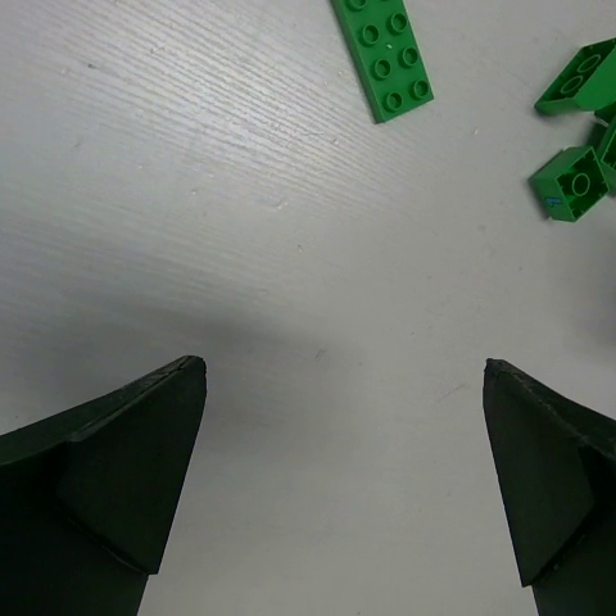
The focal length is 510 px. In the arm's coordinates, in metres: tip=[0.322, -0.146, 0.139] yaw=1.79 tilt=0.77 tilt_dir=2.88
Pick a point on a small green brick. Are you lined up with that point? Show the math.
Small green brick: pixel (570, 185)
Where the gripper would land if lowered vertically: (252, 297)
Gap right in the picture ~ 0.180 m
Gap up in the picture ~ 0.058 m
Picture right, in the arm's axes = (cos(yaw), sin(yaw)) = (cos(1.79), sin(1.79)) = (-0.217, 0.976)
Picture up, in the arm's axes = (-sin(yaw), cos(yaw)) = (-0.976, -0.217)
Move = gap right * picture right + gap up * picture up = 0.180 * (-0.217, 0.976) + 0.058 * (-0.976, -0.217) = (-0.096, 0.163) m
Goal = tip + move = (0.322, -0.146) + (-0.096, 0.163) = (0.226, 0.017) m
Length of the move = sqrt((-0.096)**2 + 0.163**2) = 0.189 m
Lined up (within 0.02 m)? 0.189 >= 0.02, so no
